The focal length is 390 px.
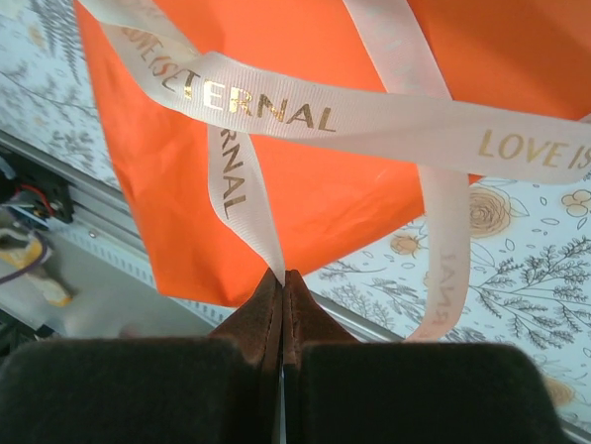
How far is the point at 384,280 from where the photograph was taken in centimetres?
31.4

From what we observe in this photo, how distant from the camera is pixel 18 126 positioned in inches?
15.77

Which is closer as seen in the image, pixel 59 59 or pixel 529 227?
pixel 529 227

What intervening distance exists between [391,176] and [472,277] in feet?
0.396

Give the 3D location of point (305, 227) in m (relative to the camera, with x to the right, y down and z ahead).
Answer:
(0.007, 0.004, 0.260)

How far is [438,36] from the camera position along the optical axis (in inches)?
6.04

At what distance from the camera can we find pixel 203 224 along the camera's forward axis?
302mm

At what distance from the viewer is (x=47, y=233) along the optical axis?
0.530 meters

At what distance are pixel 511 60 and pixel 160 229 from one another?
26.5cm

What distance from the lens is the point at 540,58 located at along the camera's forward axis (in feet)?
0.510

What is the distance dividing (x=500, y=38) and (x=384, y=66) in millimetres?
46

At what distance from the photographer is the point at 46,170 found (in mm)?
423

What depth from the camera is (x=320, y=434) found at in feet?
0.102

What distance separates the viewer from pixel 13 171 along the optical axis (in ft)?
1.437

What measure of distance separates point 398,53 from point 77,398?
0.545 ft

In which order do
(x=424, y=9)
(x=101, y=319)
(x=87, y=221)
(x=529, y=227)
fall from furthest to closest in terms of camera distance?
(x=101, y=319) → (x=87, y=221) → (x=529, y=227) → (x=424, y=9)

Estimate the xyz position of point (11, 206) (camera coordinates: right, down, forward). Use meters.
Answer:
(-0.374, -0.020, 0.501)

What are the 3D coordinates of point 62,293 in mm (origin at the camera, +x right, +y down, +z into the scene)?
(-371, 115, 610)

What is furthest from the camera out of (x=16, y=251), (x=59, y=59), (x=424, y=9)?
(x=16, y=251)

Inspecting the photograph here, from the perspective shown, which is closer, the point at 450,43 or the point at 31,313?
the point at 450,43

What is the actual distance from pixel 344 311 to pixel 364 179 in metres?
0.179

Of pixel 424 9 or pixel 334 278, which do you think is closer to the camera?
pixel 424 9
